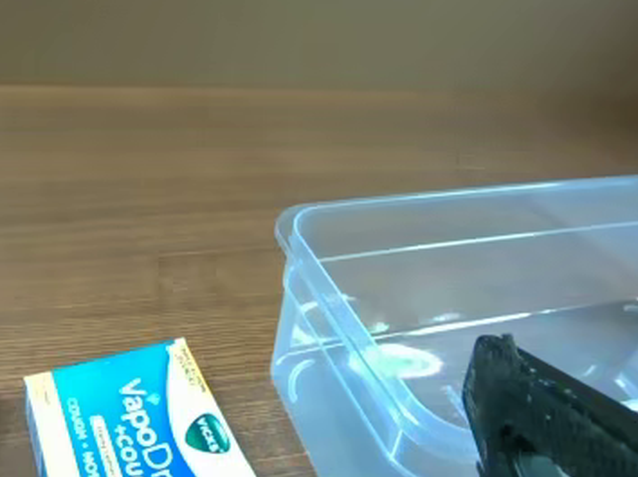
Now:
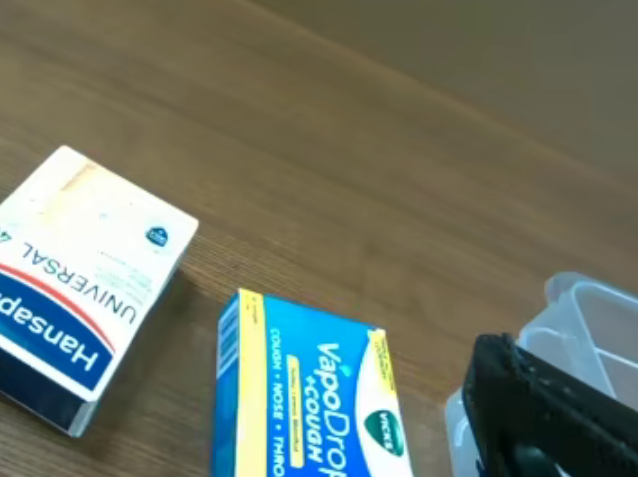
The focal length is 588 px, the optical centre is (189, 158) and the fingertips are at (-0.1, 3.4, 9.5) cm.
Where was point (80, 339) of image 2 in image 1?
out of view
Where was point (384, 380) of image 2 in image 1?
[194, 386]
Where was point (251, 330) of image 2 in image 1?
[46, 414]
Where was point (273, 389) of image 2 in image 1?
[83, 461]
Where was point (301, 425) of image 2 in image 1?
out of view
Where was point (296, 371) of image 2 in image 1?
[103, 428]
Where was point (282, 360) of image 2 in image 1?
[85, 427]
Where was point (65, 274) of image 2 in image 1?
out of view
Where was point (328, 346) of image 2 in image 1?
[130, 385]
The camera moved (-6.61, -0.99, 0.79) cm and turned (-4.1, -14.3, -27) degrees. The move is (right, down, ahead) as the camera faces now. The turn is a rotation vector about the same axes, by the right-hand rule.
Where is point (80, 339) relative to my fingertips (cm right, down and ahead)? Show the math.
Match in image 1: out of view, so can't triangulate
Estimated depth ≈ 22.1 cm
Right of the camera = (x - centre x) * depth / focal length = (80 - 189) * 22.1 / 588 = -4.1 cm
Down from the camera = (y - centre y) * depth / focal length = (339 - 158) * 22.1 / 588 = 6.8 cm
Offset = (right, down, depth) - fingertips = (-4.1, 6.8, 22.1) - (-0.1, 3.4, 9.5) = (-4.0, 3.4, 12.6) cm
Between the fingers? no
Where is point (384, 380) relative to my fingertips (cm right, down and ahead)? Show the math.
Match in image 1: (194, 386)
Lens distortion: small
With the camera's turn undone = (194, 386) rotated by (4.1, 14.3, 27) degrees = (242, 354)
Parallax in x = 242 - 384 = -142 px
Pixels from centre = 242 - 189 = 53 px
Depth = (focal length * move right - pixels from centre * move ahead) / parallax = (588 * (-6.61) - 53 * 0.79) / (-142) = (-3886.68 - 41.87) / (-142) = -3928.55 / (-142) = 27.7 cm
Right of the camera ≈ 9.3 cm
Down from the camera ≈ 10.6 cm
Offset = (right, down, depth) - fingertips = (9.3, 10.6, 27.7) - (-0.1, 3.4, 9.5) = (9.4, 7.2, 18.2) cm
Between the fingers? no
